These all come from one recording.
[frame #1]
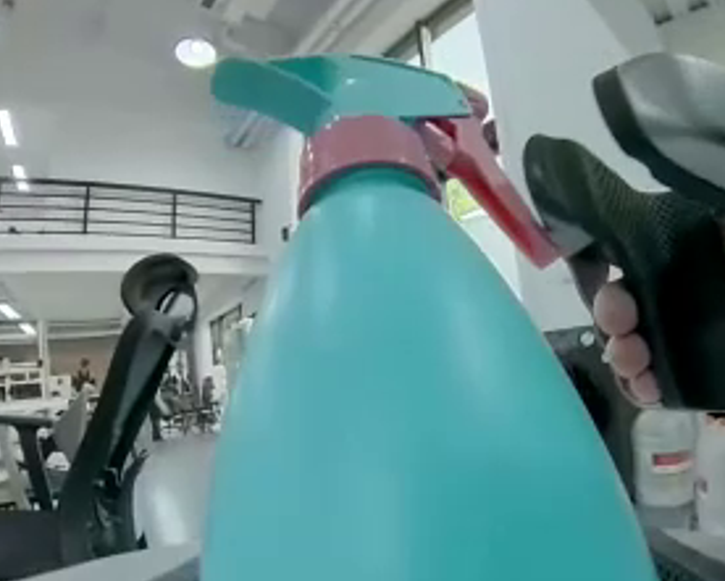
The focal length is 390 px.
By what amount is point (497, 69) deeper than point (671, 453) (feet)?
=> It's 5.6 feet farther away.
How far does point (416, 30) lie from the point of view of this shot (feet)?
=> 14.6 feet, roughly.
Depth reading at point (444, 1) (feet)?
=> Maybe 13.4 feet.
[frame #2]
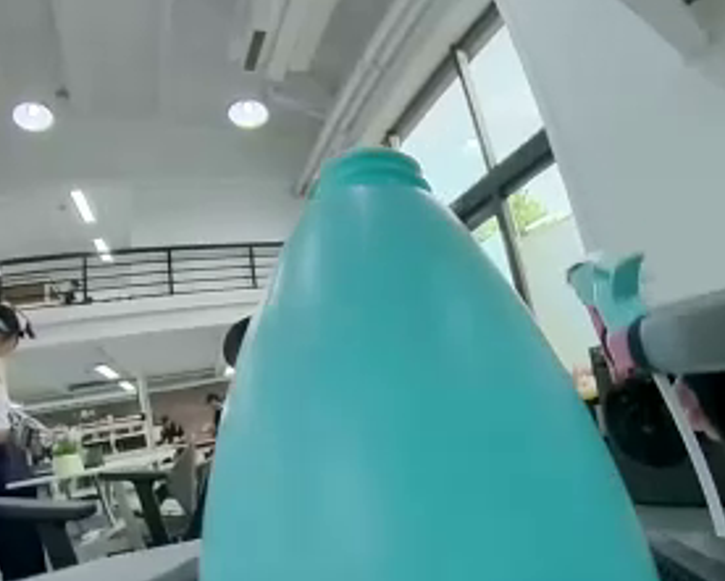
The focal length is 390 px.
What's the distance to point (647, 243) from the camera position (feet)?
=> About 7.2 feet from the camera.
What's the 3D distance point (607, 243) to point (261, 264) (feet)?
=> Straight line: 17.0 feet.
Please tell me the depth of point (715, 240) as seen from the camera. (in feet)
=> About 5.8 feet from the camera.
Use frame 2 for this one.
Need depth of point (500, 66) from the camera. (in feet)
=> Looks like 12.5 feet.
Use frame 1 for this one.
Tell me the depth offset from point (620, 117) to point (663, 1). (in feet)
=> 5.2 feet farther.
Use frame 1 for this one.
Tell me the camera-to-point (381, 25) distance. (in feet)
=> It's about 14.6 feet away.
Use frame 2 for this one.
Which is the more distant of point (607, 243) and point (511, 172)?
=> Probably point (511, 172).
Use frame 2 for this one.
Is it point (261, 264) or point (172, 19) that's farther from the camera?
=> Point (261, 264).
